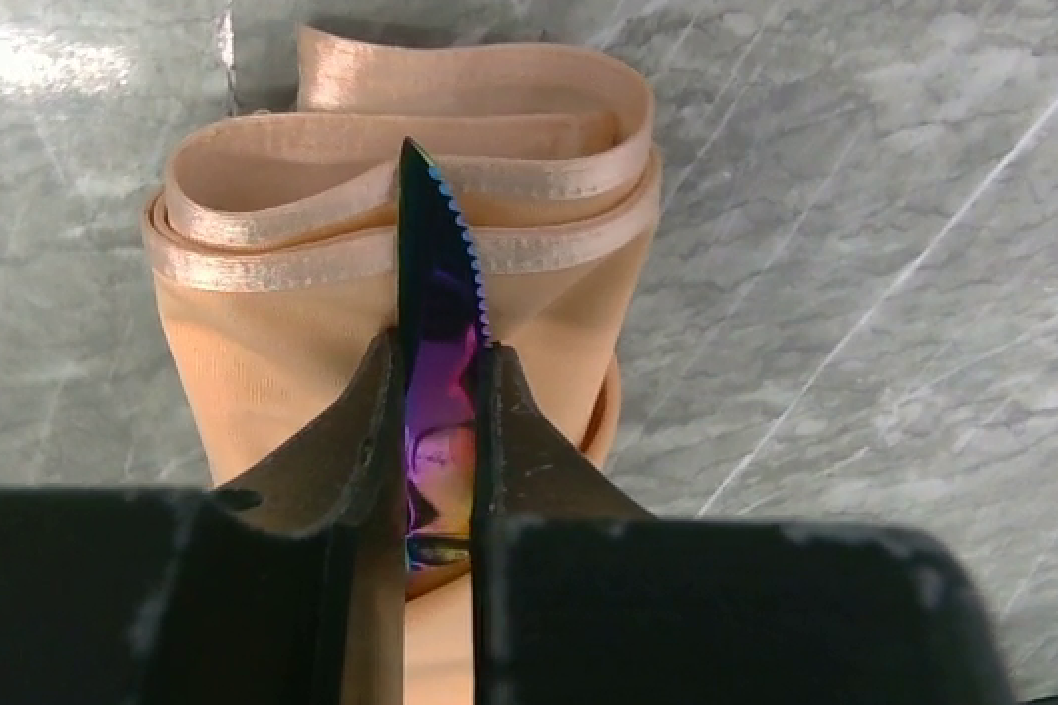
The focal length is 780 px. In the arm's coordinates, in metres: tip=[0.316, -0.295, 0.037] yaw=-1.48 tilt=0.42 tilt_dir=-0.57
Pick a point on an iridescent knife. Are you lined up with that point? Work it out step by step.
Iridescent knife: pixel (442, 288)
Going straight down, the gripper lands at: (431, 290)
Error right in the image ≈ -0.004 m
Error up in the image ≈ 0.022 m
Image right, in the arm's axes = (cos(yaw), sin(yaw)) = (cos(-1.48), sin(-1.48)) = (0.091, -0.996)
Image up, in the arm's axes = (-sin(yaw), cos(yaw)) = (0.996, 0.091)
Move = error right × image right + error up × image up = -0.004 × (0.091, -0.996) + 0.022 × (0.996, 0.091) = (0.022, 0.006) m
Goal = tip + move = (0.316, -0.295) + (0.022, 0.006) = (0.338, -0.289) m
Length of the move = √(0.022² + 0.006²) = 0.023 m
Lined up (within 0.02 m)? 0.023 ≥ 0.02, so no
